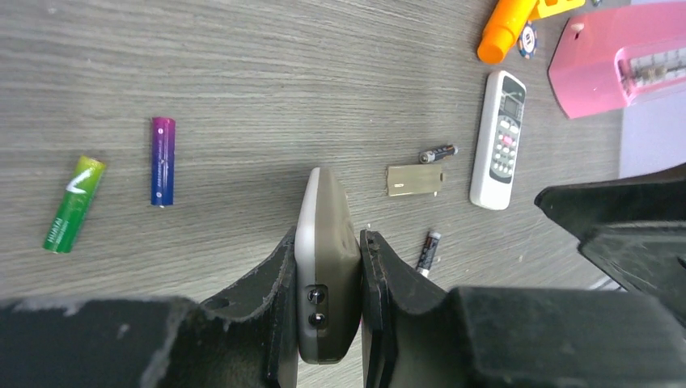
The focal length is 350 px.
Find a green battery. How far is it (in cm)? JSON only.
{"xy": [79, 190], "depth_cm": 15.1}
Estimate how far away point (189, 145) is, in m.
0.185
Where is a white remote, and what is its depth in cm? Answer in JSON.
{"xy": [506, 90], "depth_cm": 34.0}
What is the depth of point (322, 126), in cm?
23.5
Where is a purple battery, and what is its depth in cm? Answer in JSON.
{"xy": [163, 127], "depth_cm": 17.0}
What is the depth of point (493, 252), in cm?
37.9
